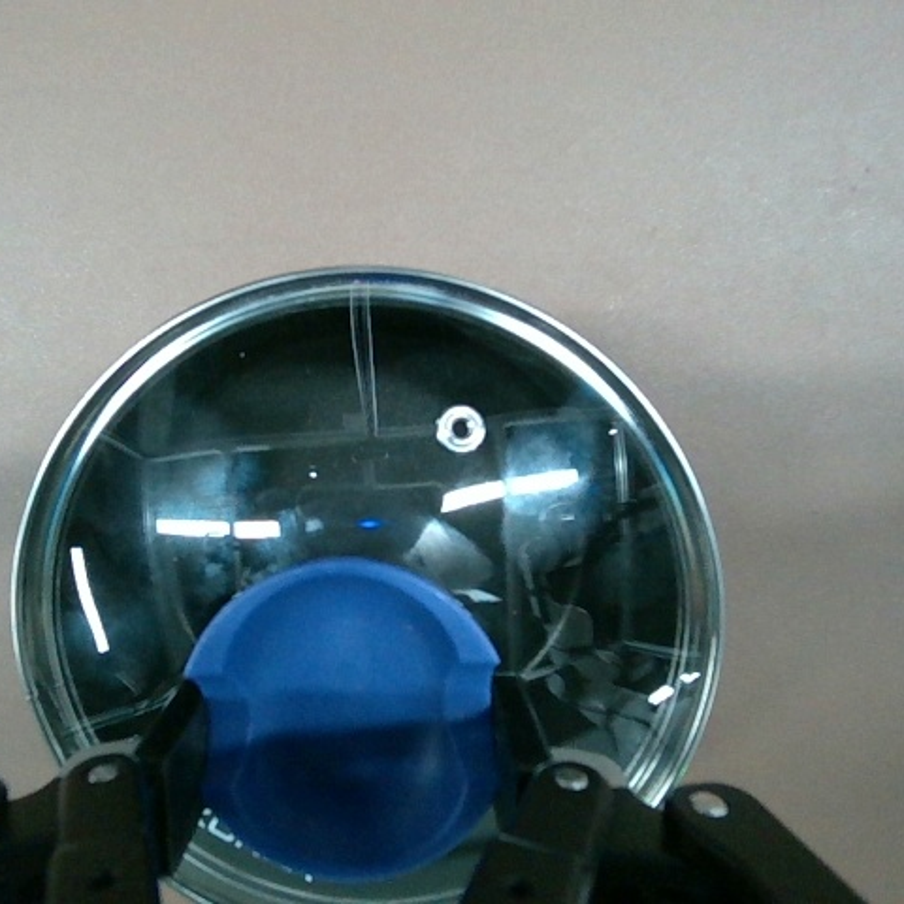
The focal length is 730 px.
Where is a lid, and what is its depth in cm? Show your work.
Location: (398, 419)
Edges: (30, 498), (713, 550)
Apparent span = √((713 - 30)² + (550 - 498)²) = 685 px
True span ≈ 16.1 cm
Depth = focal length · true span / apparent span = 730 · 16.1 / 685 = 17.2 cm
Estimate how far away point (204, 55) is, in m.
0.241
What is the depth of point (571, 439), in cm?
16.7
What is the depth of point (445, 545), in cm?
16.3
